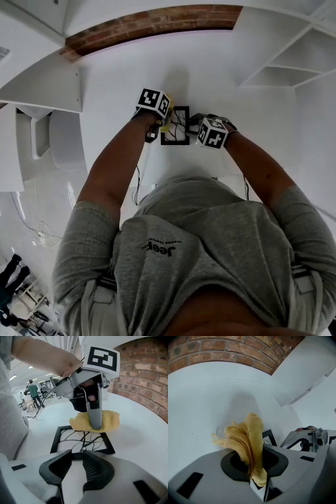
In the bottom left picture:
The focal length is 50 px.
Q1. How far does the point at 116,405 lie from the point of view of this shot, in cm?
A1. The depth is 40.4 cm.

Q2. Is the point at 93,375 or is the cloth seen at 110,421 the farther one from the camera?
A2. The cloth seen at 110,421 is the farther one.

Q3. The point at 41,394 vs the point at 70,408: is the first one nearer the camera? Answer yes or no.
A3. No.

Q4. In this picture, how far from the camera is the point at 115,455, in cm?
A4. 11.7 cm, roughly.

